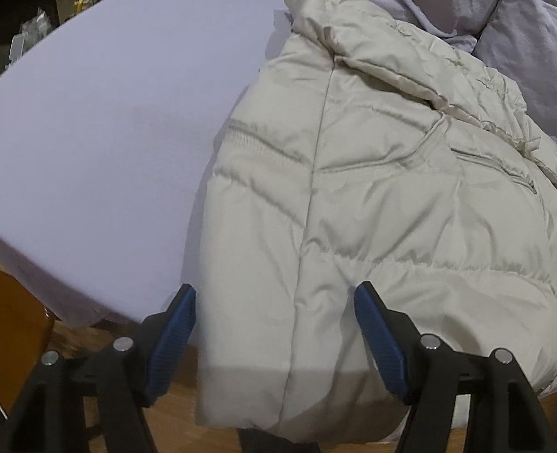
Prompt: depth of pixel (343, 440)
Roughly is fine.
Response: 9 centimeters.

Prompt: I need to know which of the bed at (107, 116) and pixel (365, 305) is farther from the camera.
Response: The bed at (107, 116).

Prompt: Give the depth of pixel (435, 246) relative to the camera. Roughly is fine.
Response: 13 centimeters.

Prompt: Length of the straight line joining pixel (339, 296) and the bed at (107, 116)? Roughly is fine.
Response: 18 centimeters.

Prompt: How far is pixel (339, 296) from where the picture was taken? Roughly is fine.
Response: 12 centimeters.

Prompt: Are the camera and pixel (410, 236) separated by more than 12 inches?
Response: No.

